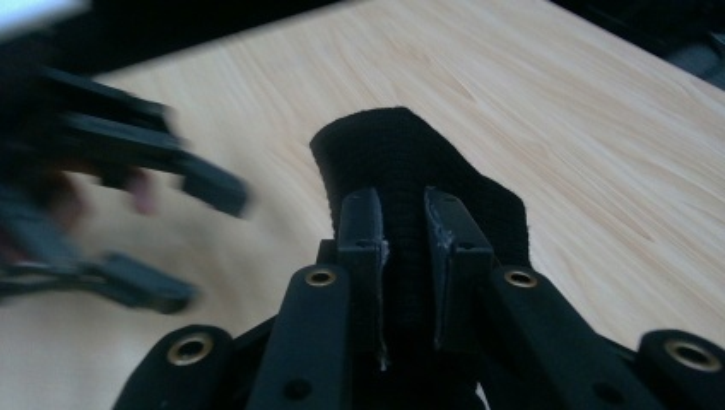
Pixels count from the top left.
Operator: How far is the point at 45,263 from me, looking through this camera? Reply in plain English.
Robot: About 13.3 cm.
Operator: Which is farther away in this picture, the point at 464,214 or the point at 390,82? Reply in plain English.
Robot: The point at 390,82, by depth.
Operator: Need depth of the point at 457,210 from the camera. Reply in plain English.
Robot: It's about 8.6 cm away.
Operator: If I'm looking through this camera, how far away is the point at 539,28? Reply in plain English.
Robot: The point at 539,28 sits about 41.2 cm away.
